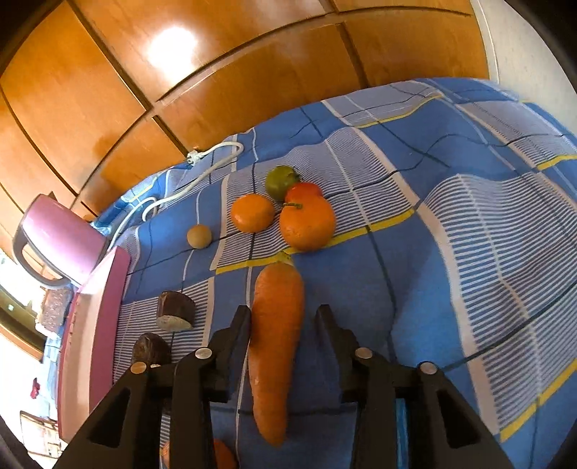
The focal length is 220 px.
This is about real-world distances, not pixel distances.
how far apart the point at (194, 171) and the point at (214, 185) Around 0.116 metres.
Please report the distance between the lens and the point at (194, 171). The depth is 0.345 metres.
Which would the camera see as farther away: the point at (132, 271) or the point at (202, 149)? It would be the point at (202, 149).
Which is closest to the camera between the point at (441, 249) and the point at (214, 185)? Should be the point at (441, 249).
I want to know how far the point at (241, 228) is from the camera. I'd say 0.190 metres.
Please tell me the depth of the point at (149, 148) as seen from the camera. Looks like 0.382 metres.
